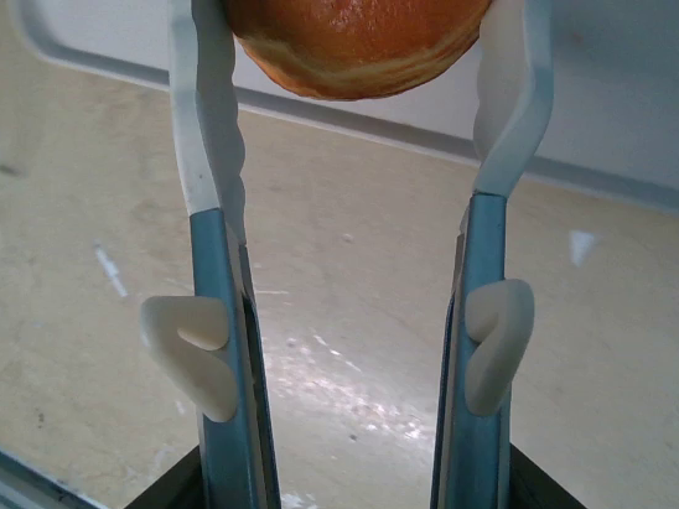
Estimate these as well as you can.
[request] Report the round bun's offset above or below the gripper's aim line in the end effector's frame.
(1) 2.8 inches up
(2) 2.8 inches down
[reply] (1) 2.8 inches up
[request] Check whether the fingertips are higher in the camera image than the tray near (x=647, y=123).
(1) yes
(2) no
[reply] (2) no
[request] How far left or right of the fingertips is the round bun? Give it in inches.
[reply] 0.3 inches left
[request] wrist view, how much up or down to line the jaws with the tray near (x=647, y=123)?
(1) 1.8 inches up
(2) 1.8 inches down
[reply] (1) 1.8 inches up
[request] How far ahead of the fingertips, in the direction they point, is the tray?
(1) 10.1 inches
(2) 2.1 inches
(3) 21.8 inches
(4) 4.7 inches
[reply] (4) 4.7 inches
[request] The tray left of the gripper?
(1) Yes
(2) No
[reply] (2) No
